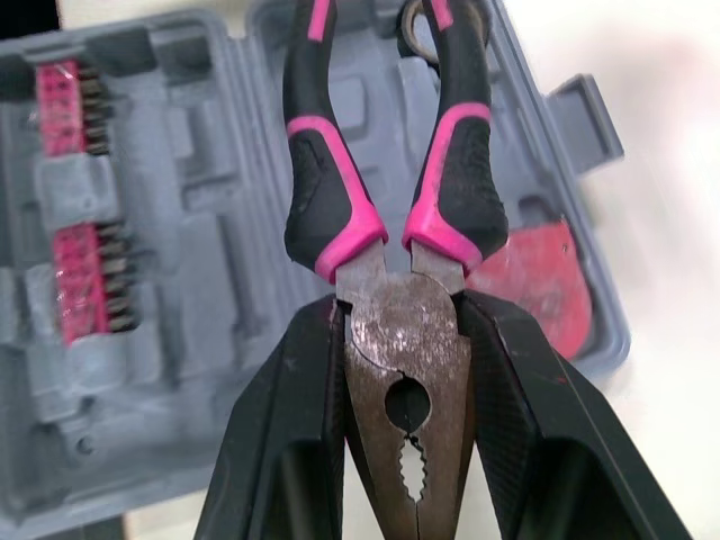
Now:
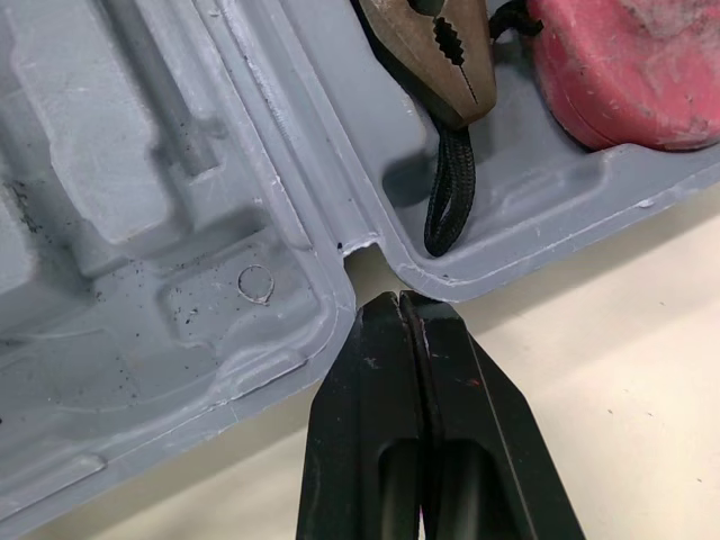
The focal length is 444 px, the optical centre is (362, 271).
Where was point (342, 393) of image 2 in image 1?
on the gripper
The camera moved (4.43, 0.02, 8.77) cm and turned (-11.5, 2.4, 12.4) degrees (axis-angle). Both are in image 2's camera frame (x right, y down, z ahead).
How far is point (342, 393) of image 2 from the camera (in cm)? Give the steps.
Same point in image 1: it moves with the camera, so can't triangulate
Depth by eye ≈ 6.8 cm
